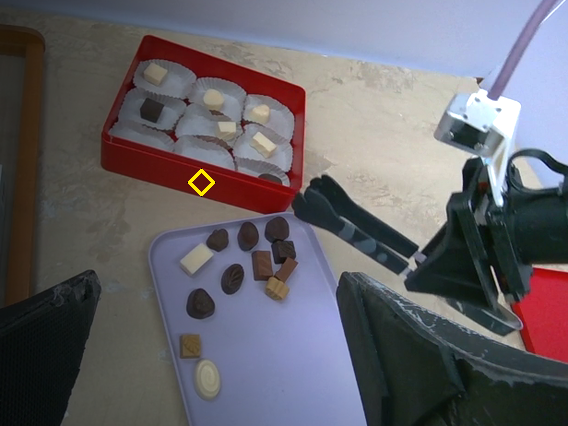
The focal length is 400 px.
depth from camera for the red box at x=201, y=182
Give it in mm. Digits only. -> 489
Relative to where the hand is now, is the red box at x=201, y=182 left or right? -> left
